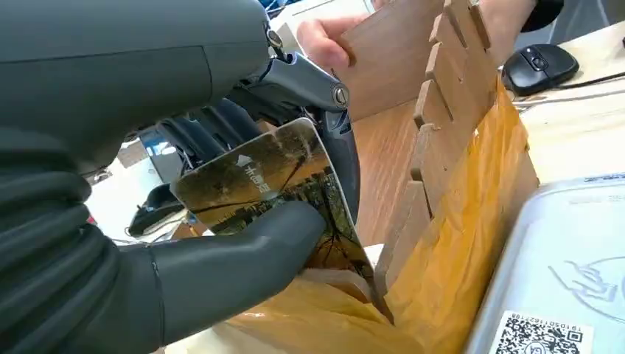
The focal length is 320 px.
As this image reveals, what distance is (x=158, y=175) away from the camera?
1398 millimetres
